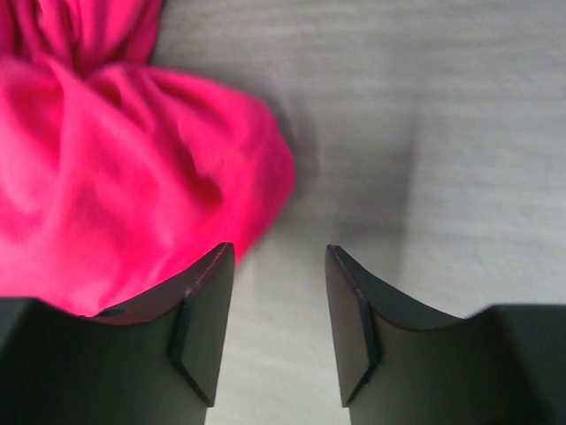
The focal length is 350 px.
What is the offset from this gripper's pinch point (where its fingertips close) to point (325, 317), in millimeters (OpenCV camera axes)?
(22, 32, 16)

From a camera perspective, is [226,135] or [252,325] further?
[252,325]

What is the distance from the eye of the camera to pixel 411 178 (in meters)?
0.136

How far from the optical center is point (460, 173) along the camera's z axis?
0.129 metres

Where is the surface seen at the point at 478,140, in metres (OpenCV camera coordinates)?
(0.070, -0.026, 0.125)

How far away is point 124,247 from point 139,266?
0.43 inches

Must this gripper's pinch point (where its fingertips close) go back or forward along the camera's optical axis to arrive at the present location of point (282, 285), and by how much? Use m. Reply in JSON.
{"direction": "forward", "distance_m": 0.019}

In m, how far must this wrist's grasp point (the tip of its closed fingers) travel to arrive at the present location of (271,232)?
0.017

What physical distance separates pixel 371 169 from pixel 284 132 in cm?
4.0

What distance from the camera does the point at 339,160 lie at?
5.67 inches

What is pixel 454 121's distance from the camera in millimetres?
126

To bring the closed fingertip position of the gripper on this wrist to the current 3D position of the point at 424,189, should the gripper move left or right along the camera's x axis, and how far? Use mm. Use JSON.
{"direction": "right", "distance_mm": 58}

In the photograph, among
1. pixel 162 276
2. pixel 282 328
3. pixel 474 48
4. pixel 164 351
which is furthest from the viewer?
pixel 282 328

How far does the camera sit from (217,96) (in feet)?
0.433

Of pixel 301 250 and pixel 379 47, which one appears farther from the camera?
pixel 301 250

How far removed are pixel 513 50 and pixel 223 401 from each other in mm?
219

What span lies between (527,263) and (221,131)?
0.126 meters

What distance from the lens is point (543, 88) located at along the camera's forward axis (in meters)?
0.114

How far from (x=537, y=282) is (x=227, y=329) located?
14.4 centimetres

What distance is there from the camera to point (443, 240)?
0.451ft

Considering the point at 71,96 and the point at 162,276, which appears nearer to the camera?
the point at 71,96

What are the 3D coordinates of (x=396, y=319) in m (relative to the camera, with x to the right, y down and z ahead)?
(0.023, 0.022, 0.071)

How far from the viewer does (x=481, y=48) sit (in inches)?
4.62

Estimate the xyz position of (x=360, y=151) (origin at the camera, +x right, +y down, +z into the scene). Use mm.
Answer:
(31, -24, 140)

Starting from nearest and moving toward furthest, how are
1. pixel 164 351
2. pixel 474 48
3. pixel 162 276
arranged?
pixel 164 351
pixel 474 48
pixel 162 276

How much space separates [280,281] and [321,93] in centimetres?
8.8

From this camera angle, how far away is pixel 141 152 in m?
0.128
